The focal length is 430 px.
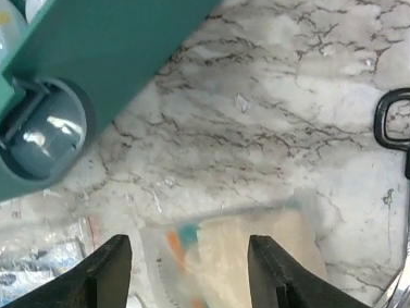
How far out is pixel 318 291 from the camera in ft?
0.298

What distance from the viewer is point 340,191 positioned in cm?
24.2

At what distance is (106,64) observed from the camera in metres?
0.205

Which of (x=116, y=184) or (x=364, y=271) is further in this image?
(x=116, y=184)

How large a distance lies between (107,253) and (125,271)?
0.81 inches

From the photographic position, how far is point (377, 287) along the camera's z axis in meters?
0.240

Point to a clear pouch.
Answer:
(234,278)

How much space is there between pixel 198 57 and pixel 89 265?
17.8 cm

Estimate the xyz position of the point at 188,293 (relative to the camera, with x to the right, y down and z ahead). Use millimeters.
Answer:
(-11, 91, 274)

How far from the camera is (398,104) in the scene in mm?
228

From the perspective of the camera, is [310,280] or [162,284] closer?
[310,280]

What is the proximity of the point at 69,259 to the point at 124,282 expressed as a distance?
0.191m

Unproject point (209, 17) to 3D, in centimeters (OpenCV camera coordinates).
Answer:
(0.3, -7.9, 25.9)

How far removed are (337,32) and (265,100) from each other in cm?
5.3

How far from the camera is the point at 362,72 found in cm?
23.3

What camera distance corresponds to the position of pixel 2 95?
160 millimetres

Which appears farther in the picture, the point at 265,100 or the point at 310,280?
the point at 265,100

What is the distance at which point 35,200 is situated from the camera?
12.52 inches
